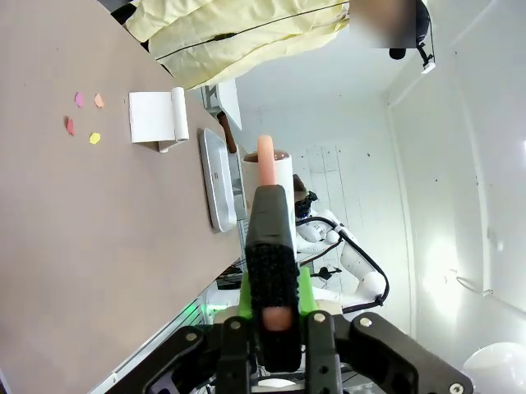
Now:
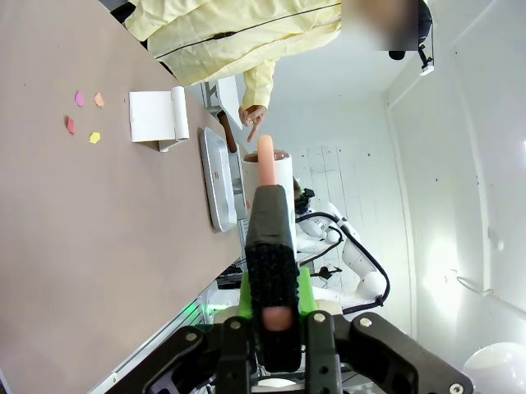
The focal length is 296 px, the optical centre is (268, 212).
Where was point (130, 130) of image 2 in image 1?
[130, 131]
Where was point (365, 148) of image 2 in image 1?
[365, 148]
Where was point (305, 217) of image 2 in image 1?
[305, 220]
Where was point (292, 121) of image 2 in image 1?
[292, 122]
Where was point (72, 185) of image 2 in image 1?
[72, 185]
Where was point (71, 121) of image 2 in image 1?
[70, 122]
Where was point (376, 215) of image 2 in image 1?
[376, 215]
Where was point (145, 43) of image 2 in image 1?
[145, 44]
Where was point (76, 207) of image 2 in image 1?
[75, 208]
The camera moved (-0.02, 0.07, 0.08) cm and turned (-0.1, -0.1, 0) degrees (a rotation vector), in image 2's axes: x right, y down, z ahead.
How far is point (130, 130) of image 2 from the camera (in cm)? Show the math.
Same point in image 1: (130, 131)
Lens distortion: too large to triangulate
Depth by eye ≈ 49.4 cm
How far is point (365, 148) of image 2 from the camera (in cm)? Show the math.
Same point in image 1: (365, 148)
Lens distortion: too large to triangulate
Depth by eye ≈ 378.1 cm
